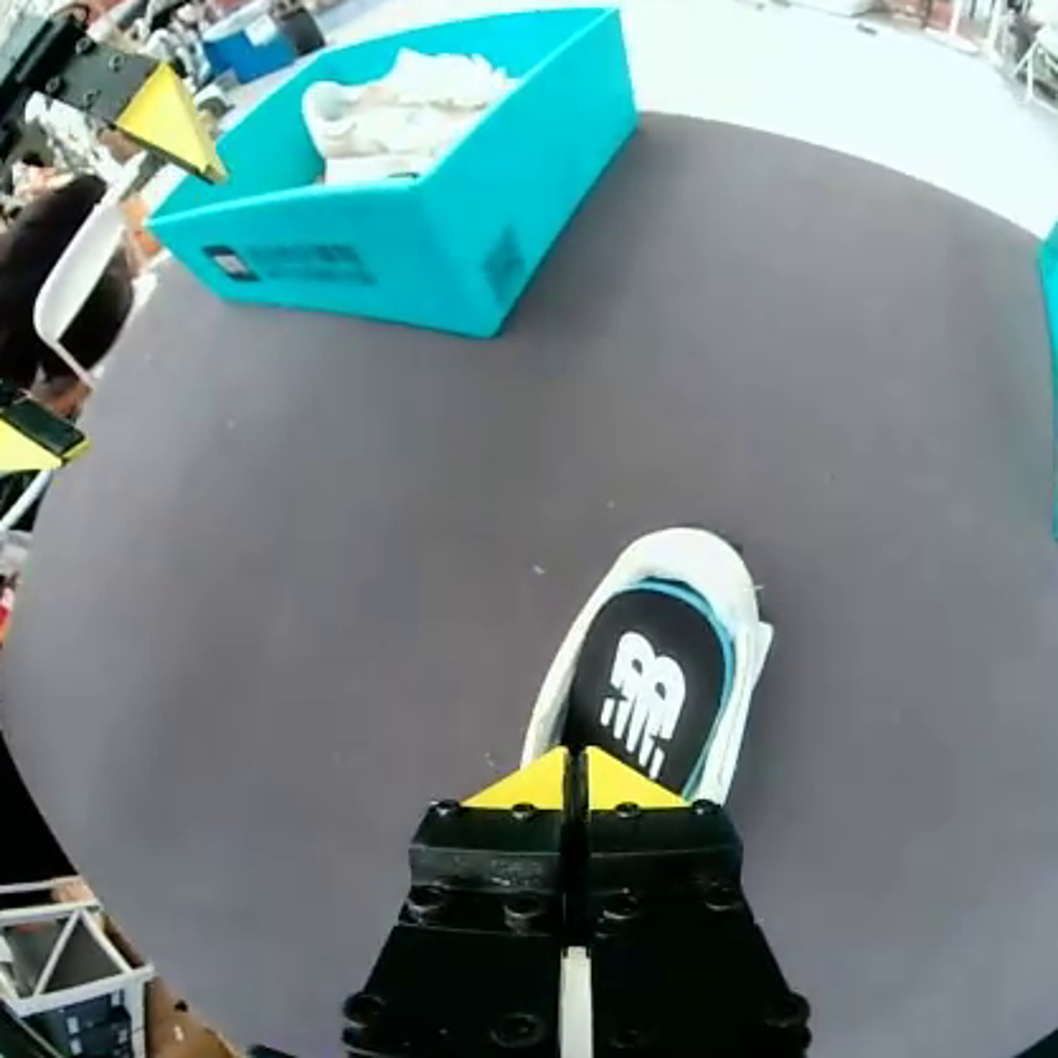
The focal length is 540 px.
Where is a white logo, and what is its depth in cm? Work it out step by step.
Pixel: (650, 686)
Opposite edges: (610, 696), (679, 714)
Size in the image = √((679 − 610)² + (714 − 696)²) = 71 px
Physical size ≈ 2.7 cm
Depth = focal length × physical size / size in the image = 540 × 2.7 / 71 = 20.5 cm
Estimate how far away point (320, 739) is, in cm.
29.6
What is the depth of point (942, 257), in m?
0.31
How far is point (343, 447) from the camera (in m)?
0.35
